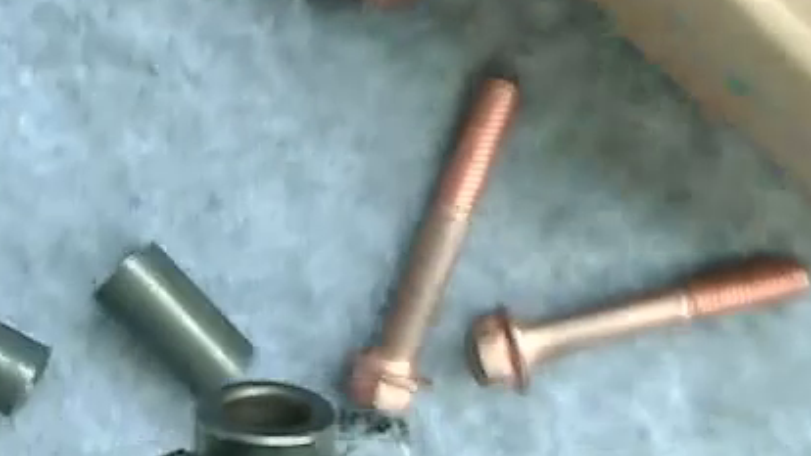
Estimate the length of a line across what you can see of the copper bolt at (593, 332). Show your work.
Physical size ≈ 7.4 cm
Edge pixels: (468, 357), (797, 294)
Size in the image = √((797 - 468)² + (357 - 294)²) = 335 px
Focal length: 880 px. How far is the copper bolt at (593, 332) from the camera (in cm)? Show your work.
Distance = focal length · physical size / size in the image = 880 · 7.4 / 335 = 19.4 cm
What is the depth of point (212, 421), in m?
0.110
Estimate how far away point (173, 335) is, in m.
0.188
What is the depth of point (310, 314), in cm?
20.2
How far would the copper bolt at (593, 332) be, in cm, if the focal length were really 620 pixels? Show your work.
Distance = focal length · physical size / size in the image = 620 · 7.4 / 335 = 13.7 cm
